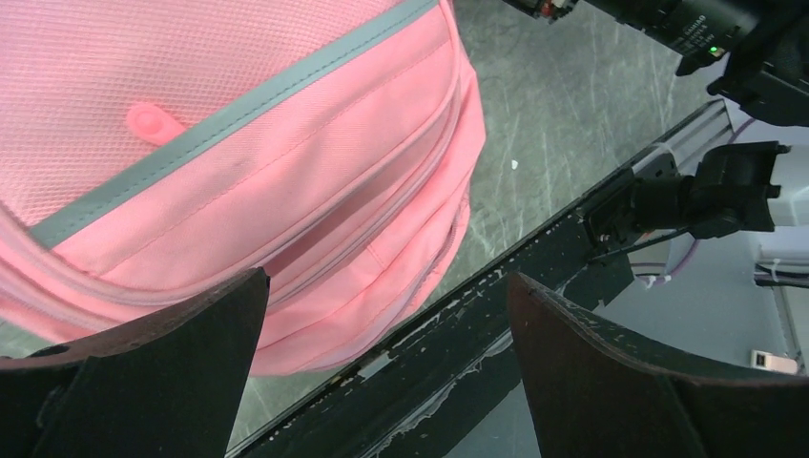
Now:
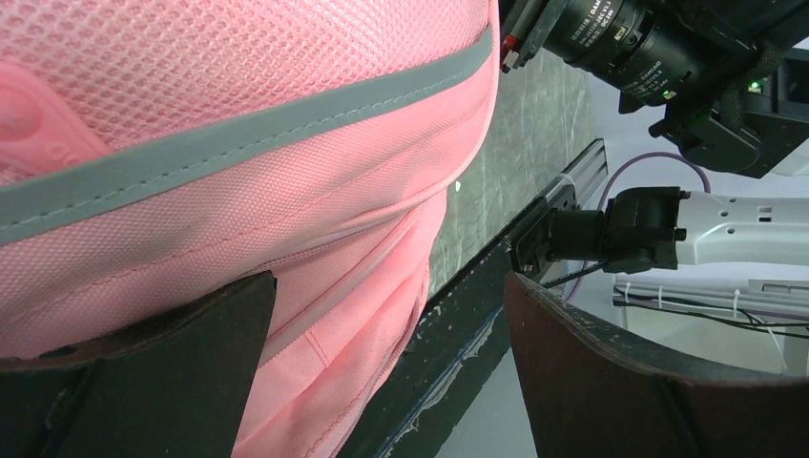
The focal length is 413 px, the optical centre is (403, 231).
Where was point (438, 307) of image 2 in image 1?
[499, 271]
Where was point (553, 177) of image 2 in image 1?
[643, 148]
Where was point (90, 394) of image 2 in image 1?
on the gripper
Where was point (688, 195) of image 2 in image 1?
[788, 149]
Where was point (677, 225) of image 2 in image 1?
[771, 182]
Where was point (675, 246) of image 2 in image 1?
[768, 205]
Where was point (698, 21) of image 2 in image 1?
out of view
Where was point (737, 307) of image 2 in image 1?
out of view
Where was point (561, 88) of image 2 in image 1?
[649, 54]
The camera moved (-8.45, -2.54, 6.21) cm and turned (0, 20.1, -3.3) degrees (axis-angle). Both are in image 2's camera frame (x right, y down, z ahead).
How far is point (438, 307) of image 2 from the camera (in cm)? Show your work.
Same point in image 1: (499, 271)
Lens distortion: small
Corrected for the turn = (499, 271) rotated by (0, -20.1, 3.3) degrees = (350, 271)
Shift in x = 350 - 438 = -88 px
Pixels from centre = 350 - 403 = -53 px
Depth = (focal length × move right - pixels from centre × move ahead) / shift = (413 × (-8.45) - (-53) × 6.21) / (-88) = (-3489.85 - (-329.13)) / (-88) = -3160.72 / (-88) = 35.9 cm
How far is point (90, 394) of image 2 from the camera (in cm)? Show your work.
Same point in image 1: it moves with the camera, so can't triangulate
Depth by eye ≈ 6.3 cm
